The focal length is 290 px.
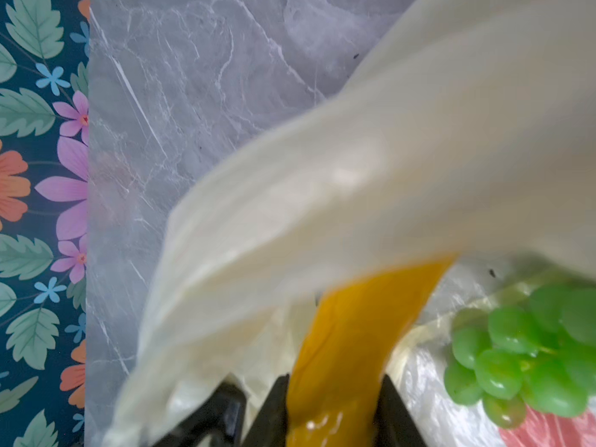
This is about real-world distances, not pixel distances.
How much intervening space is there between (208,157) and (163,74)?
0.302 ft

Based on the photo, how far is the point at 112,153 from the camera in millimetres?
321

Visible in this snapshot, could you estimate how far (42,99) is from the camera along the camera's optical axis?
1.229 ft

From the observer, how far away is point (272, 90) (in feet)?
0.671

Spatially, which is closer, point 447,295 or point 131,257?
point 447,295

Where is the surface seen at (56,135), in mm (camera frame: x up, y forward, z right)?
(102, 389, -298)

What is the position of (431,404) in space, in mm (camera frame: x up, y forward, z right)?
(-93, 151, 74)

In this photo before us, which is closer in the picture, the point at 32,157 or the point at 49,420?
the point at 32,157

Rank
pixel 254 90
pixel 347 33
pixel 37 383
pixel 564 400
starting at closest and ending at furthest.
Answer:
1. pixel 564 400
2. pixel 347 33
3. pixel 254 90
4. pixel 37 383

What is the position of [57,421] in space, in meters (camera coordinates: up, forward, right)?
(-0.259, 0.432, -0.335)

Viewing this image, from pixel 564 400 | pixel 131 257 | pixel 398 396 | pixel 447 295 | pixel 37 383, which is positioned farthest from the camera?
pixel 37 383

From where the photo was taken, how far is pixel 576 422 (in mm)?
117

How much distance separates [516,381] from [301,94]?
7.24 inches

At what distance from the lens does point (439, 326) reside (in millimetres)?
148

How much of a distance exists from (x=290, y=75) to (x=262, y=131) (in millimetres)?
40

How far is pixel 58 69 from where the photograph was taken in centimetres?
38.1

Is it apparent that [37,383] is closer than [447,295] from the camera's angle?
No

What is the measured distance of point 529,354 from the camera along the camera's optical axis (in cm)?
10.8

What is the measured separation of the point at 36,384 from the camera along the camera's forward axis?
0.411 m

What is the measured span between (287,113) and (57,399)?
0.499 m

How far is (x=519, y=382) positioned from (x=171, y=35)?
0.331 metres

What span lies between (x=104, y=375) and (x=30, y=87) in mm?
320

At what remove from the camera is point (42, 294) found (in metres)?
0.404
